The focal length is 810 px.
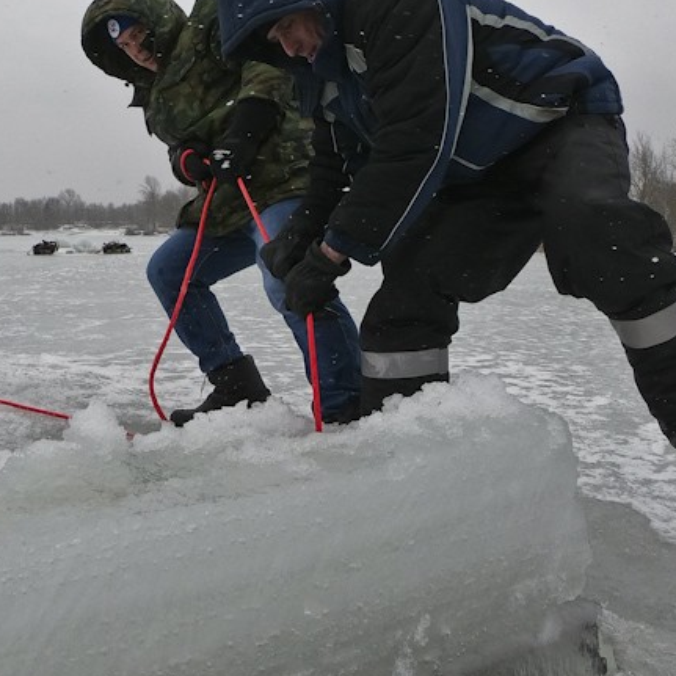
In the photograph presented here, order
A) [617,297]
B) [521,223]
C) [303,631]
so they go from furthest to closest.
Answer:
[521,223] → [617,297] → [303,631]

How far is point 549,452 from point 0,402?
2199mm

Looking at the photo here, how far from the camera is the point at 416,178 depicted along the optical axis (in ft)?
5.58

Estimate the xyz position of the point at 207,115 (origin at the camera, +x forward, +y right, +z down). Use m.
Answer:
(2.77, -0.45, -0.75)

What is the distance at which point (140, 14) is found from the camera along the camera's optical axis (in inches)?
105

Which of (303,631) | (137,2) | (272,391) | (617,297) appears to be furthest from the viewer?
(272,391)

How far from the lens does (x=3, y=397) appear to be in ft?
10.2

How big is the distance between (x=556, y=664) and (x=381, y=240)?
881mm

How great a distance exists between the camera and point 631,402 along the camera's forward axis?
3.37 meters

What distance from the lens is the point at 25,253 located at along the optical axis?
85.7ft

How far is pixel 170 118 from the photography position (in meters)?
2.80

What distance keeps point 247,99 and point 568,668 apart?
1.92 m

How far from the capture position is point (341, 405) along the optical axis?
2511 millimetres

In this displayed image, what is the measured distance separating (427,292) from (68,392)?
1.92 metres

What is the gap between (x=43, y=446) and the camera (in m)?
1.15

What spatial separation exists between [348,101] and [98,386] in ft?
6.69

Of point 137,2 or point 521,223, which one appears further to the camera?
point 137,2

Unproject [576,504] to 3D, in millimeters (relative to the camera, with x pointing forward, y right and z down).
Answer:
(1302, 364, 259)

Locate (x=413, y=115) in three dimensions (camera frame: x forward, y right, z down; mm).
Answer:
(1674, 142, -437)

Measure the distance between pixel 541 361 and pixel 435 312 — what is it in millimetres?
2537

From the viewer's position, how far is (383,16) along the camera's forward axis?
1.70 meters

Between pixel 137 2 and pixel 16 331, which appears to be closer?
pixel 137 2

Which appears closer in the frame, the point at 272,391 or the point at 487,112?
the point at 487,112
